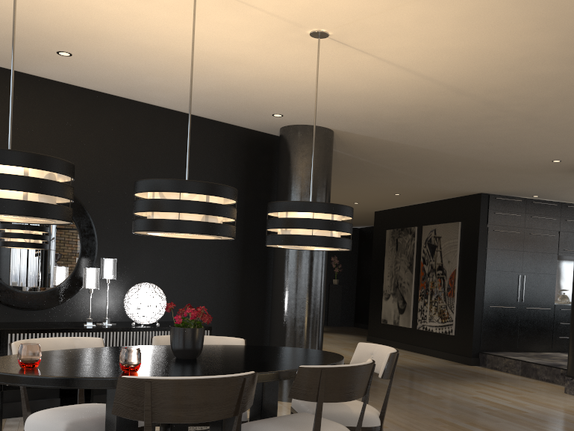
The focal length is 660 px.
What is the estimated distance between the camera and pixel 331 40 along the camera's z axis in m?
4.34

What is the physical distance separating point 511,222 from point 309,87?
629cm

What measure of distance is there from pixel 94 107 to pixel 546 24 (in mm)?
3678

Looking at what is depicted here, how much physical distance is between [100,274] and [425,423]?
315 centimetres

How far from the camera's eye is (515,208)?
10.6m

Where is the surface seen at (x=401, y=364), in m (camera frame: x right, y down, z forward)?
(1.76, 2.27, 9.83)

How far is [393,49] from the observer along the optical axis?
4.42 metres

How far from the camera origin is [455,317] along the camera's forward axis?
1068 centimetres

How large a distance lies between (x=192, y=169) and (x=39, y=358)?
373cm

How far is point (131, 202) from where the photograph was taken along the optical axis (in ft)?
19.7

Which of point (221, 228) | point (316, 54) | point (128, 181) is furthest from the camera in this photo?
point (128, 181)

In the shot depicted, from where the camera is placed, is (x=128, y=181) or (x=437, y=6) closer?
(x=437, y=6)

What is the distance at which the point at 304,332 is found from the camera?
6431 millimetres

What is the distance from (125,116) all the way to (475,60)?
307cm

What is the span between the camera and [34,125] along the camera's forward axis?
18.0 feet

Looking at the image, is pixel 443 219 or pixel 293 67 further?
pixel 443 219

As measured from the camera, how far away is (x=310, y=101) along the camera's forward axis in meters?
5.79

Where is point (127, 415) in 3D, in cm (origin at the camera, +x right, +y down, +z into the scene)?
(-64, 80, 258)

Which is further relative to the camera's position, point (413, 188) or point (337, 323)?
point (337, 323)

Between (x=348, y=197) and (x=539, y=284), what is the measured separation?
359 cm

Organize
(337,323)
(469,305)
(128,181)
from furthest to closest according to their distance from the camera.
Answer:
(337,323) > (469,305) > (128,181)

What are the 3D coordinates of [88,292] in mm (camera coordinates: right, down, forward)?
(-1704, 663, 5686)

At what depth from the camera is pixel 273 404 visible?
3800 mm
